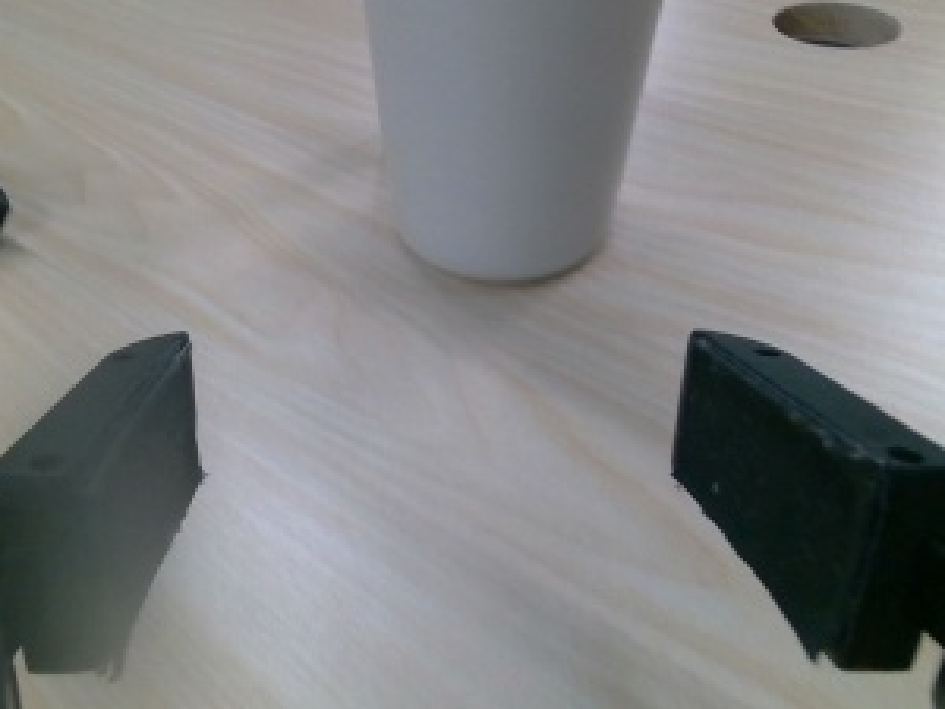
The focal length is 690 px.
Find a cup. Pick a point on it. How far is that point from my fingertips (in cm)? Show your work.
Where the fingertips would meet: pixel (431, 370), depth ≈ 11.2 cm
Cup: pixel (508, 33), depth ≈ 14.7 cm
Ahead = object depth − fingertip depth = 14.7 − 11.2 = 3.5 cm
Right of the fingertips ≈ 1.9 cm
Down from the fingertips ≈ -7.0 cm
Total distance = √(ahead² + right² + down²) = √(3.5² + 1.9² + (-7.0)²) = 8.1 cm
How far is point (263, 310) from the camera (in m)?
0.209
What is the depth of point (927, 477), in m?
0.062
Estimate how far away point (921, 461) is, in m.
0.062
